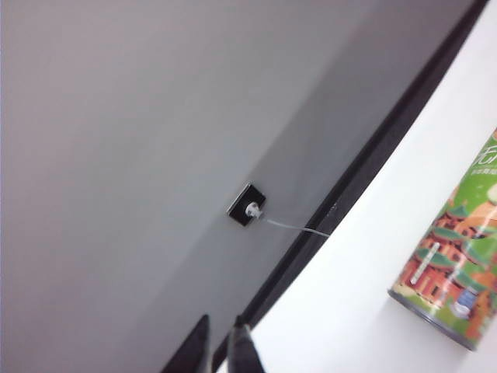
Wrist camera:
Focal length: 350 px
how far left-right is the container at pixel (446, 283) relative to the hand
right: 5.3 in
Determine the axial distance between the fingertips and the container.
4.4 in
